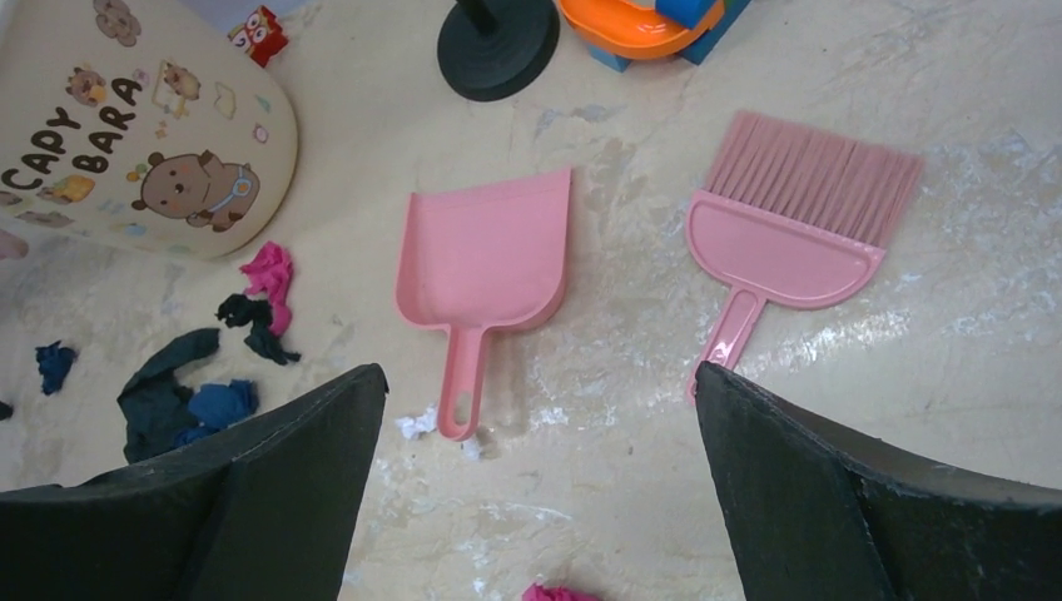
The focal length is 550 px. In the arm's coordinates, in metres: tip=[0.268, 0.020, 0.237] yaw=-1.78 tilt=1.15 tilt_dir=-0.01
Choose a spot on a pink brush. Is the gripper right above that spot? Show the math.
Pink brush: at (802, 200)
Going straight down, the gripper lands at: (674, 443)
Error right in the picture ≈ 0.093 m
Error up in the picture ≈ 0.149 m
Picture right, in the arm's axes = (cos(yaw), sin(yaw)) = (cos(-1.78), sin(-1.78)) = (-0.208, -0.978)
Picture up, in the arm's axes = (-sin(yaw), cos(yaw)) = (0.978, -0.208)
Move = error right × picture right + error up × picture up = 0.093 × (-0.208, -0.978) + 0.149 × (0.978, -0.208) = (0.126, -0.122) m
Target = tip + move = (0.268, 0.020) + (0.126, -0.122) = (0.394, -0.102) m
Length of the move = √(0.126² + (-0.122)²) = 0.175 m
Lined up (within 0.02 m)? 0.175 ≥ 0.02, so no
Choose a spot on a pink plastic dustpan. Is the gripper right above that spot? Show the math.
Pink plastic dustpan: at (481, 263)
Going straight down, the gripper lands at: (674, 443)
Error right in the picture ≈ -0.138 m
Error up in the picture ≈ 0.138 m
Picture right, in the arm's axes = (cos(yaw), sin(yaw)) = (cos(-1.78), sin(-1.78)) = (-0.208, -0.978)
Picture up, in the arm's axes = (-sin(yaw), cos(yaw)) = (0.978, -0.208)
Move = error right × picture right + error up × picture up = -0.138 × (-0.208, -0.978) + 0.138 × (0.978, -0.208) = (0.164, 0.106) m
Target = tip + move = (0.268, 0.020) + (0.164, 0.106) = (0.432, 0.126) m
Length of the move = √(0.164² + 0.106²) = 0.195 m
Lined up (within 0.02 m)? 0.195 ≥ 0.02, so no
